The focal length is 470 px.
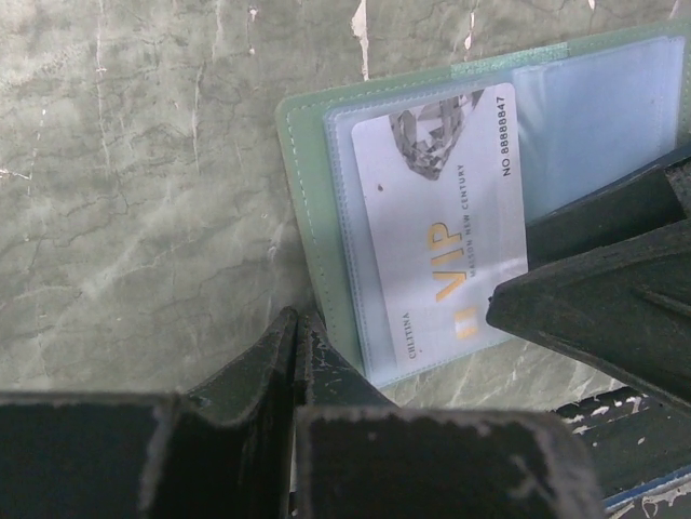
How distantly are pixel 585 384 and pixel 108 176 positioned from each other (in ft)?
0.696

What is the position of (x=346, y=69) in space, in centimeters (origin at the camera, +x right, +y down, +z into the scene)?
(0.0, -5.5, 13.6)

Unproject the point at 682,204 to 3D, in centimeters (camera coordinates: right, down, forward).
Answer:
(10.1, -1.6, 14.5)

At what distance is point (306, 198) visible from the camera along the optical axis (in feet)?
0.466

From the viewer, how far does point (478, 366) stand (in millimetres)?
189

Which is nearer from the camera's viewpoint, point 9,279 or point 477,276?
point 9,279

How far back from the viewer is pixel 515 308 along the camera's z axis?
12.8 centimetres

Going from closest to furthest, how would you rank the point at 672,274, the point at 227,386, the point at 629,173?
the point at 227,386 → the point at 672,274 → the point at 629,173

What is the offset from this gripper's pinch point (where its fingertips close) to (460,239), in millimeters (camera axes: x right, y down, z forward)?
(54, -25, 12)

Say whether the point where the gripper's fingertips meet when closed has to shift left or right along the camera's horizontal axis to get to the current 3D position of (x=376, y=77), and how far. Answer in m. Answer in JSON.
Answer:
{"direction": "right", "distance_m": 0.024}

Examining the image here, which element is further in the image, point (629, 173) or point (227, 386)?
point (629, 173)

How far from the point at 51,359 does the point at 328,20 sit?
124mm

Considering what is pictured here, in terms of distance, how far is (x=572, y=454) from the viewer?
0.033 metres

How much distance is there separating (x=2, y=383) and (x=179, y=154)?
8.1 centimetres

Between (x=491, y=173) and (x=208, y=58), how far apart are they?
95mm

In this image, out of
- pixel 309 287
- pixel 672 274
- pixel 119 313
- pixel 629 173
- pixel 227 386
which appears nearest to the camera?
pixel 227 386

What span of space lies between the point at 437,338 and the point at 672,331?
0.073 meters

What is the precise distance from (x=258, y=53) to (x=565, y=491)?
12.4 centimetres

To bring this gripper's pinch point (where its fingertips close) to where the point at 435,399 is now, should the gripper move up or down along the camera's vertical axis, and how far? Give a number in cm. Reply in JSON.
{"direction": "down", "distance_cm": 3.7}

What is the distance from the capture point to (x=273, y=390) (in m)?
0.083

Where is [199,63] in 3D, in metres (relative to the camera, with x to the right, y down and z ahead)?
(-0.039, -0.052, 0.121)

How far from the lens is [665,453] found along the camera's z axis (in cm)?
25.4

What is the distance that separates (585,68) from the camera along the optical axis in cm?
16.5

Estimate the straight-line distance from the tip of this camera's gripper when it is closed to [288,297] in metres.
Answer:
0.007

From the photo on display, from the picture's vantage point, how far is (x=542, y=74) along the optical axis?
0.159m

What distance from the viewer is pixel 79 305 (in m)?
0.126

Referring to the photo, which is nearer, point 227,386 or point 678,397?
point 227,386
